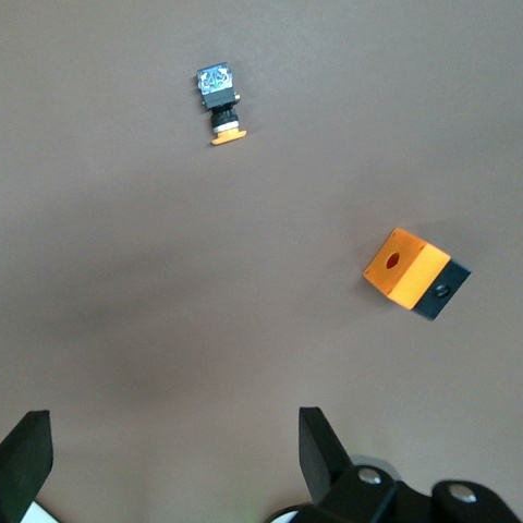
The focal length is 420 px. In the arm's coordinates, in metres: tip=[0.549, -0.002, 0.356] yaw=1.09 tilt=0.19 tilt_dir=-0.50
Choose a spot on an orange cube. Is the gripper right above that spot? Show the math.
Orange cube: at (416, 272)
Going straight down, the gripper lands at: (192, 223)
Gap right in the image ≈ 0.245 m
Gap up in the image ≈ -0.042 m
Image right, in the arm's axes = (cos(yaw), sin(yaw)) = (cos(1.09), sin(1.09)) = (0.462, 0.887)
Image up, in the arm's axes = (-sin(yaw), cos(yaw)) = (-0.887, 0.462)
Move = gap right × image right + gap up × image up = 0.245 × (0.462, 0.887) + (-0.042) × (-0.887, 0.462) = (0.150, 0.198) m
Target = tip + move = (0.549, -0.002) + (0.150, 0.198) = (0.699, 0.196) m
Distance to move = √(0.150² + 0.198²) = 0.248 m
Lined up (within 0.02 m)? 0.248 ≥ 0.02, so no
